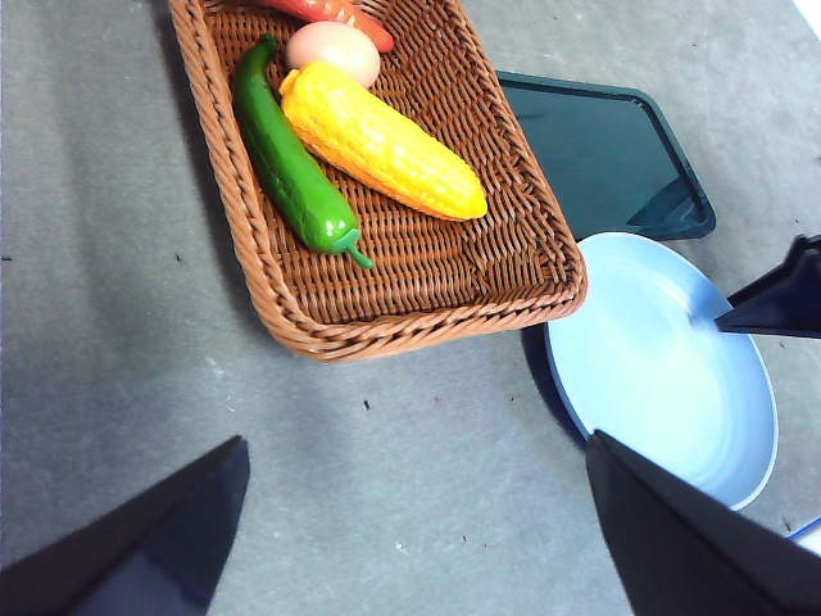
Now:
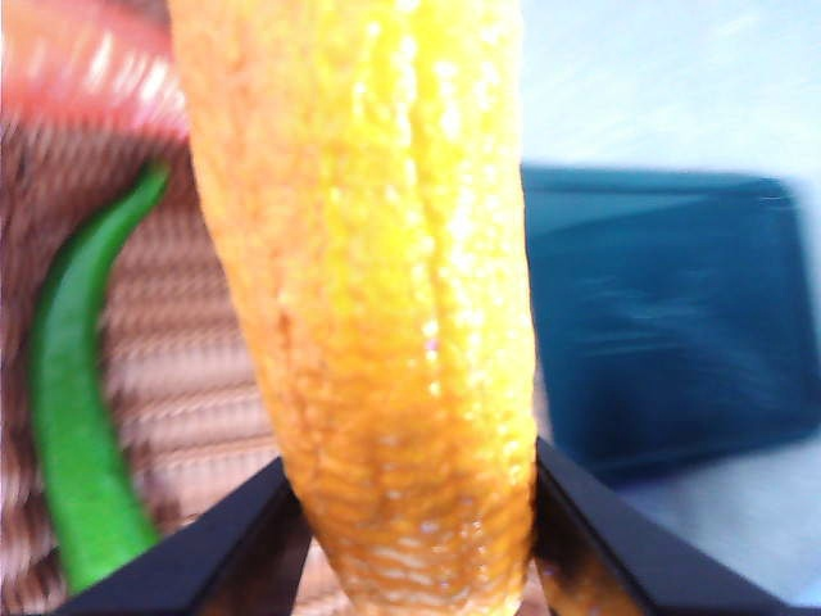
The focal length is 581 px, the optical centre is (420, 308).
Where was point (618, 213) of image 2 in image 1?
[542, 102]
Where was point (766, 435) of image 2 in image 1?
[668, 232]
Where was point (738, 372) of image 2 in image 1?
[639, 195]
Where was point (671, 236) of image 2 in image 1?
[576, 118]
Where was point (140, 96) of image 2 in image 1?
out of view
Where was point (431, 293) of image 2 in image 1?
out of view
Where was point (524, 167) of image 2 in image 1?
hidden
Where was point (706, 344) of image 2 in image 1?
[614, 177]
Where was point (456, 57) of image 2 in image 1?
out of view
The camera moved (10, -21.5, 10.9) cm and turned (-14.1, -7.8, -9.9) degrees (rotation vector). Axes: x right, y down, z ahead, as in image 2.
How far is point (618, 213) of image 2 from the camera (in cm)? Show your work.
Match in image 1: (542, 102)
Lens distortion: small
Corrected for the turn = (542, 102) rotated by (14.1, 7.8, 9.9) degrees = (704, -55)
Parallax in y = -55 − 213 = -268 px
Pixels from centre = -55 − 308 = -363 px
Depth = (focal length × move down − pixels from centre × move ahead) / parallax = (581 × (-21.5) − (-363) × 10.9) / (-268) = (-12491.5 − (-3956.7)) / (-268) = -8534.8 / (-268) = 31.8 cm
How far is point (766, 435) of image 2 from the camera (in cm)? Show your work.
Match in image 1: (668, 232)
Lens distortion: small
Corrected for the turn = (668, 232) rotated by (14.1, 7.8, 9.9) degrees = (811, 126)
Parallax in y = 126 − 435 = -309 px
Pixels from centre = 126 − 308 = -182 px
Depth = (focal length × move down − pixels from centre × move ahead) / parallax = (581 × (-21.5) − (-182) × 10.9) / (-309) = (-12491.5 − (-1983.8)) / (-309) = -10507.7 / (-309) = 34.0 cm
